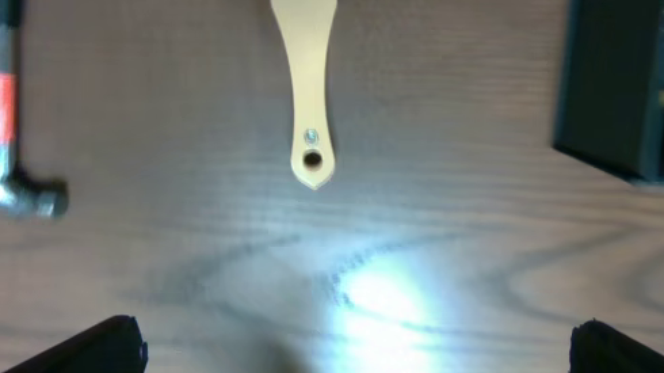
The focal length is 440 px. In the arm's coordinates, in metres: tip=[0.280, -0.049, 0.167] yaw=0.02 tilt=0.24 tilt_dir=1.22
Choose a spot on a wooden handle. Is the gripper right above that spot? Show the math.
Wooden handle: at (305, 16)
Going straight down, the gripper lands at: (331, 177)
Offset right in the picture ~ -0.014 m
Offset up in the picture ~ 0.087 m
Picture right, in the arm's axes = (cos(yaw), sin(yaw)) = (cos(0.02), sin(0.02)) = (1.000, 0.020)
Picture up, in the arm's axes = (-sin(yaw), cos(yaw)) = (-0.020, 1.000)
Move = offset right * picture right + offset up * picture up = -0.014 * (1.000, 0.020) + 0.087 * (-0.020, 1.000) = (-0.016, 0.087) m
New position = tip + move = (0.280, -0.049) + (-0.016, 0.087) = (0.264, 0.038) m
Distance to move = sqrt((-0.016)**2 + 0.087**2) = 0.088 m
Lined up (within 0.02 m)? 0.088 >= 0.02, so no
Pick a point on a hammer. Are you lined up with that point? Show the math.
Hammer: at (7, 191)
Going straight down, the gripper lands at: (331, 177)
Offset right in the picture ~ -0.179 m
Offset up in the picture ~ -0.005 m
Picture right, in the arm's axes = (cos(yaw), sin(yaw)) = (cos(0.02), sin(0.02)) = (1.000, 0.020)
Picture up, in the arm's axes = (-sin(yaw), cos(yaw)) = (-0.020, 1.000)
Move = offset right * picture right + offset up * picture up = -0.179 * (1.000, 0.020) + (-0.005) * (-0.020, 1.000) = (-0.179, -0.009) m
New position = tip + move = (0.280, -0.049) + (-0.179, -0.009) = (0.101, -0.058) m
Distance to move = sqrt((-0.179)**2 + (-0.009)**2) = 0.179 m
Lined up (within 0.02 m)? 0.179 >= 0.02, so no
